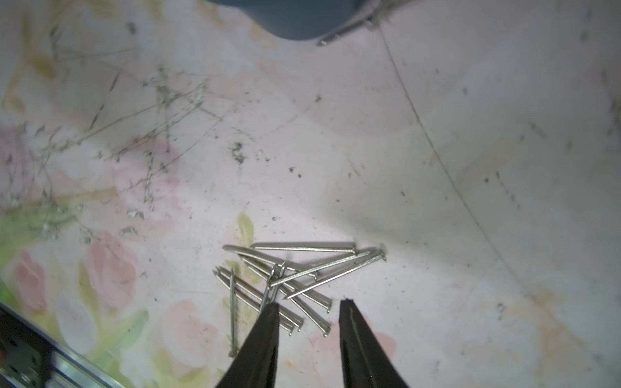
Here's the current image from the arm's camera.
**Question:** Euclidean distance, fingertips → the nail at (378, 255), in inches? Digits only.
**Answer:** 2.4

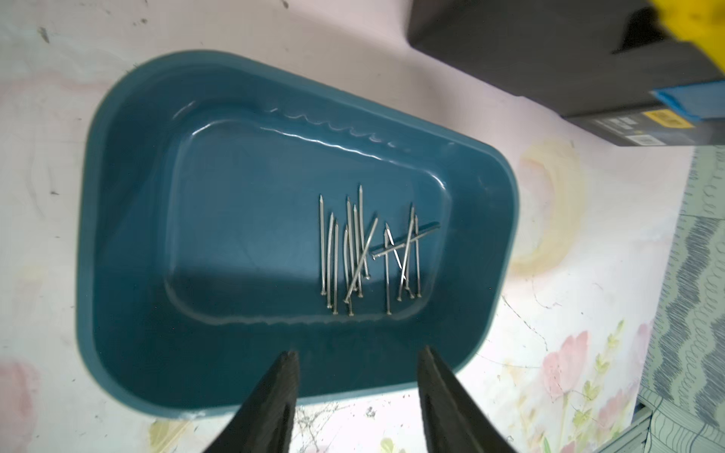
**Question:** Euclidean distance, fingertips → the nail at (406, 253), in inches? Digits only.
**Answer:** 5.5

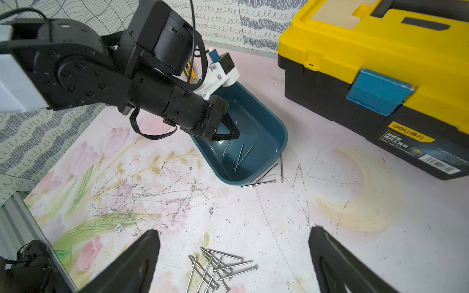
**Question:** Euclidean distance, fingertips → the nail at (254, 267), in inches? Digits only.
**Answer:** 10.1

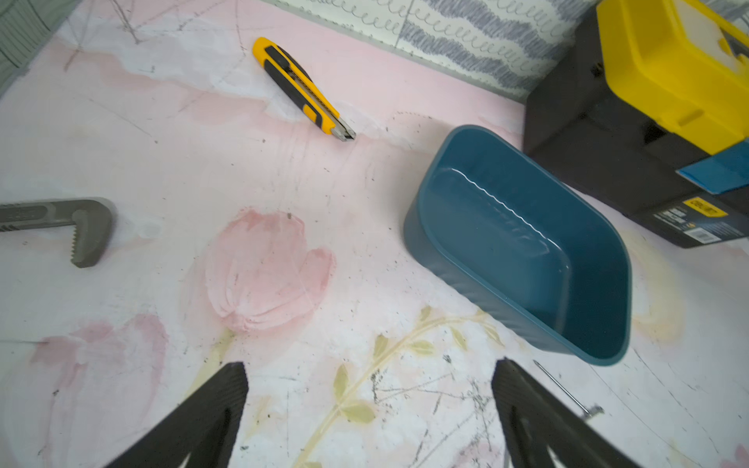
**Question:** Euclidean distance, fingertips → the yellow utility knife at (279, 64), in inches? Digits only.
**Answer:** 12.6

